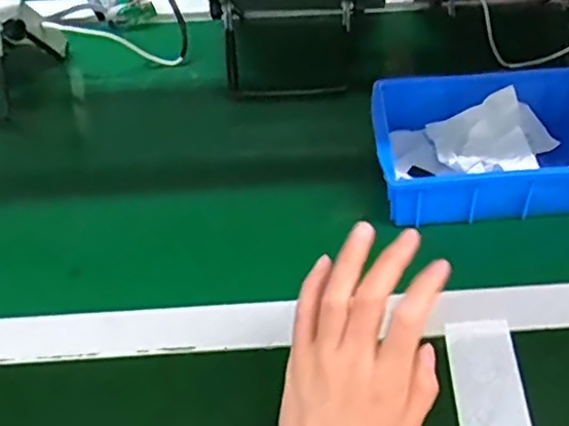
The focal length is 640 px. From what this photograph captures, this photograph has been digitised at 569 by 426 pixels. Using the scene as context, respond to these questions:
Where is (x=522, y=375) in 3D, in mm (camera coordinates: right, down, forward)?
(176, 120, 447)

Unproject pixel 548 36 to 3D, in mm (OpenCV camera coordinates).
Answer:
(290, -194, 679)

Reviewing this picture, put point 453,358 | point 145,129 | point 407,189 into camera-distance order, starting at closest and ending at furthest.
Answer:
point 453,358
point 407,189
point 145,129

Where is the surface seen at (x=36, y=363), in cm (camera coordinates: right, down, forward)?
(-18.5, 11.5, 50.8)

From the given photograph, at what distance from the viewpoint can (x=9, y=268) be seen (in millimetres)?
573

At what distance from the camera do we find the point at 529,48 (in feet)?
2.331

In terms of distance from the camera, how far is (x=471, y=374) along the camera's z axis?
458 mm

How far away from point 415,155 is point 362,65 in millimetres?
197

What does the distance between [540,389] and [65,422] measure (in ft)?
1.128

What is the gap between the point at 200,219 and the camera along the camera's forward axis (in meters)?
0.577

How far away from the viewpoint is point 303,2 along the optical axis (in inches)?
27.84

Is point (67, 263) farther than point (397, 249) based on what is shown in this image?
Yes

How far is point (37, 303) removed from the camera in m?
0.558

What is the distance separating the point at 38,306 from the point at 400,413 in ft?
1.088

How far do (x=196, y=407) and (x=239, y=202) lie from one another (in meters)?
0.188

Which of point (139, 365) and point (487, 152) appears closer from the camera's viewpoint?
point (139, 365)

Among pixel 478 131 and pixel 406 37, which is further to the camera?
pixel 406 37

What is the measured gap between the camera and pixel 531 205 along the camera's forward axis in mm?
528

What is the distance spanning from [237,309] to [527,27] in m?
0.457

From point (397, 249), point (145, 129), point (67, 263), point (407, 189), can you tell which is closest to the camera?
point (397, 249)

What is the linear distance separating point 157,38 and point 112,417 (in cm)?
48.5

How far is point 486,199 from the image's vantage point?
0.529m

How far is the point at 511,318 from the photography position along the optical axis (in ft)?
1.562
